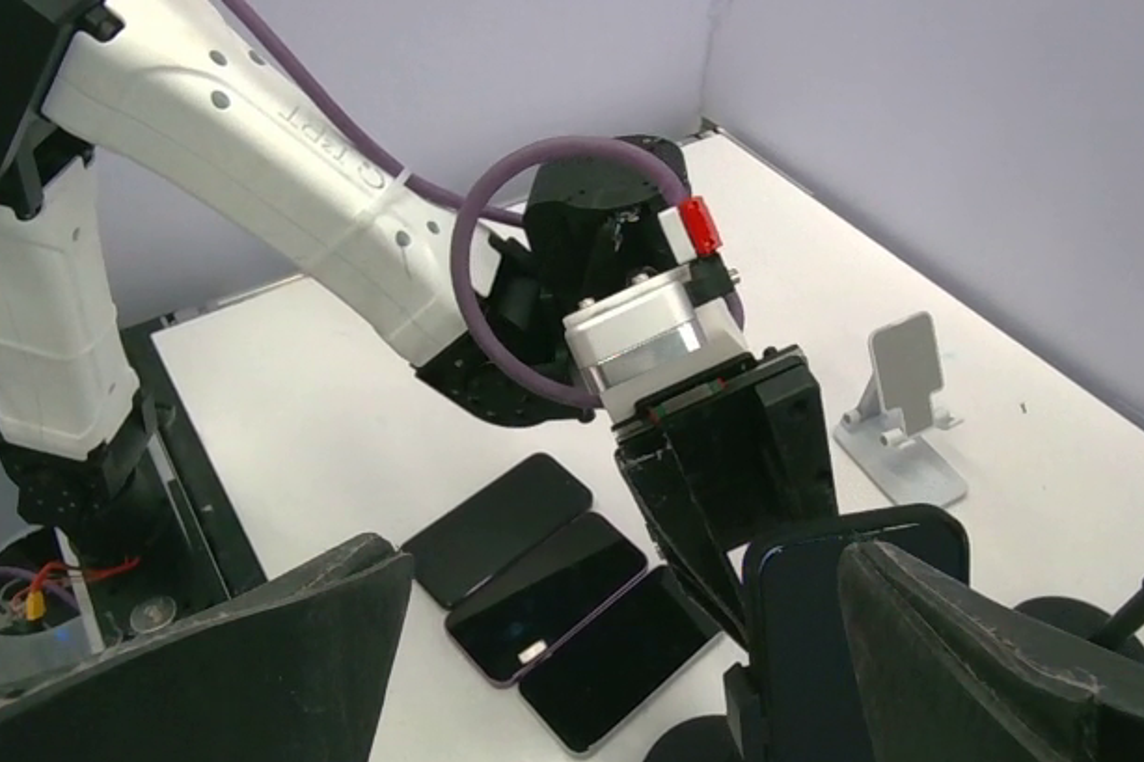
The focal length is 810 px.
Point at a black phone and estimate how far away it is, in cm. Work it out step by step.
Pixel: (591, 684)
Edges: (588, 624), (649, 696)
Size in the image = √((649 − 588)² + (696 − 624)²) = 94 px
Real size ≈ 6.6 cm
Depth = focal length × real size ÷ size in the image = 810 × 6.6 ÷ 94 = 56.9 cm
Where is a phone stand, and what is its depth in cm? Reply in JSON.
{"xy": [908, 364], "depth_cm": 62.6}
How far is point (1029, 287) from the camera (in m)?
0.78
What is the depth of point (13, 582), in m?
0.57
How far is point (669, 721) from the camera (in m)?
0.54
